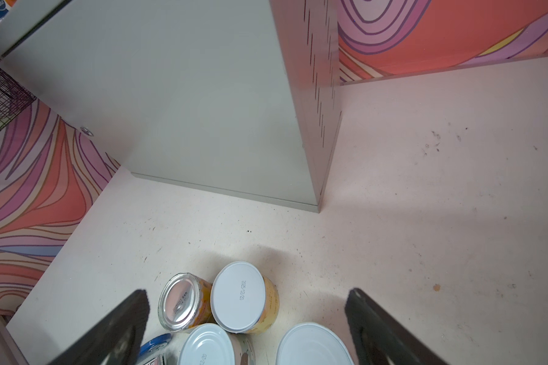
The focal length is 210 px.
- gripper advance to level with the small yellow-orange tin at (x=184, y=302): 11.1cm.
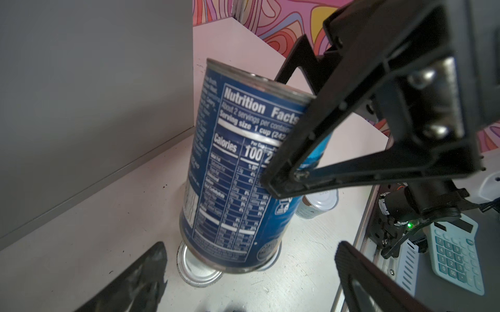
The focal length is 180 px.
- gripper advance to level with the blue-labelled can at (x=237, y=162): 1.3cm.
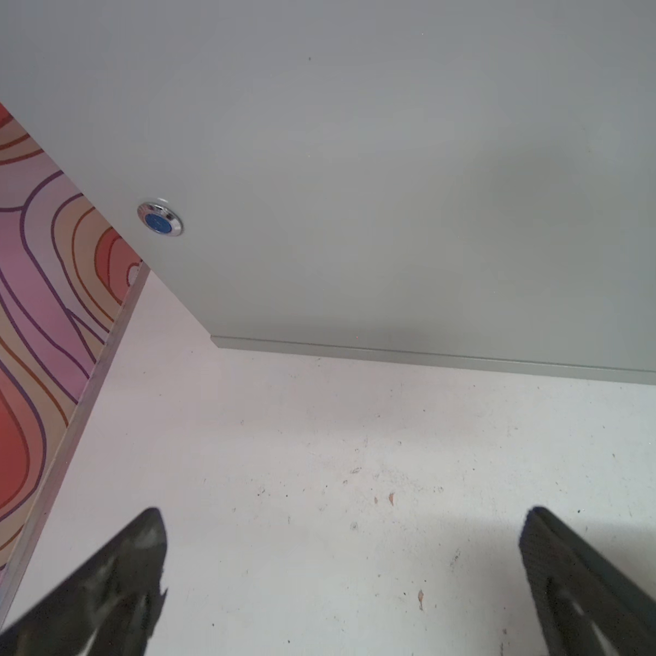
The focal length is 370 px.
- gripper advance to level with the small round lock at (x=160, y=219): 16.9cm.
